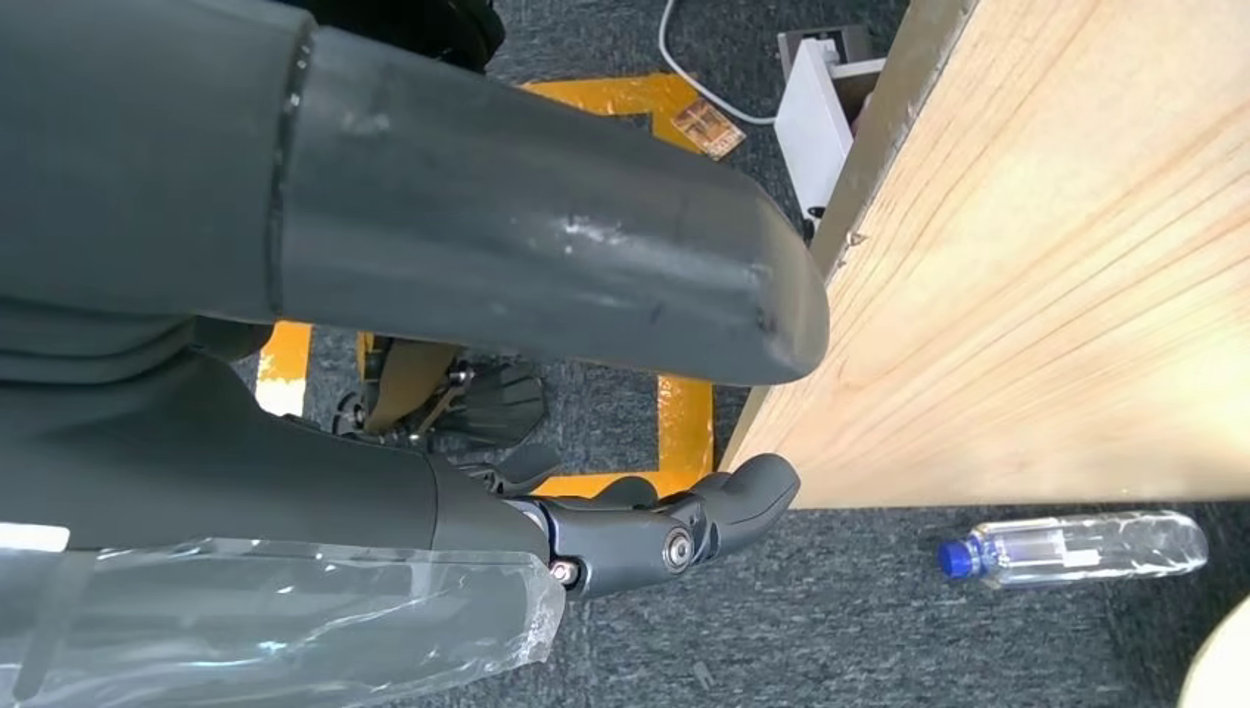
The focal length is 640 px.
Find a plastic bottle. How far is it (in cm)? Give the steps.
Position in the image: (1076, 546)
Endpoints: (938, 559), (1205, 540)
Size in the image = sqrt((1205 - 938)^2 + (559 - 540)^2) = 268 px
Actual size: about 22.3 cm
Distance = focal length * actual size / size in the image = 640 * 22.3 / 268 = 53.3 cm
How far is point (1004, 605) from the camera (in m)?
0.58
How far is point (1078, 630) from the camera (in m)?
0.57
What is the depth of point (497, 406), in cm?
64.4
